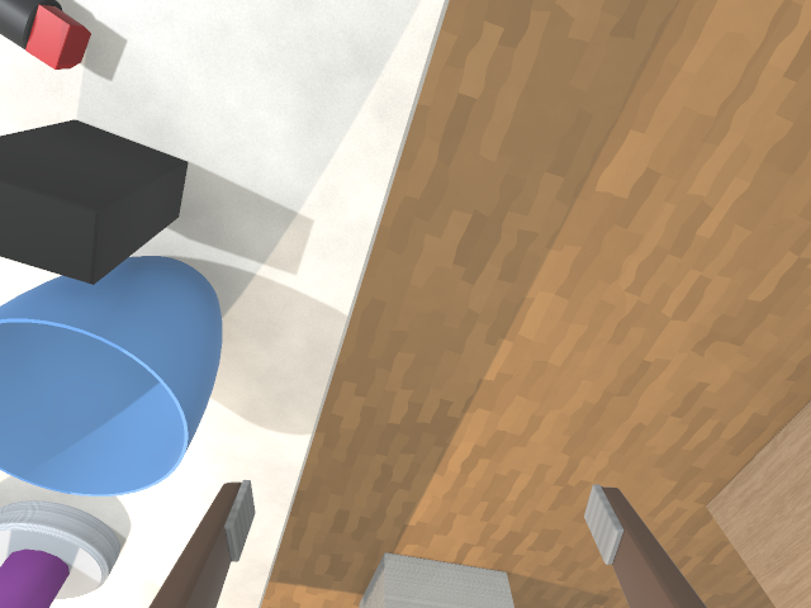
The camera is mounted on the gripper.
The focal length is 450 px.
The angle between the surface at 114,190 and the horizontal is 90°.
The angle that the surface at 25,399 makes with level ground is 85°.
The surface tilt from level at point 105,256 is 90°.
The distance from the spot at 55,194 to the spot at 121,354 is 12 centimetres.
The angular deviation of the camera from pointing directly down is 30°.
